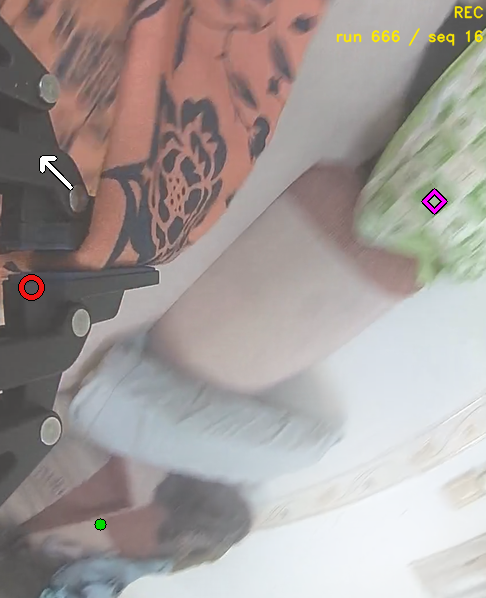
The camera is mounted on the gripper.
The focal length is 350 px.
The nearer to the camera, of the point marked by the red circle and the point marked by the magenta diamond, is the point marked by the red circle.
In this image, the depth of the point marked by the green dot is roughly 0.754 m.
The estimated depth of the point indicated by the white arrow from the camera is 0.058 m.
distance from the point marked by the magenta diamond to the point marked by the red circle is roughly 0.308 m
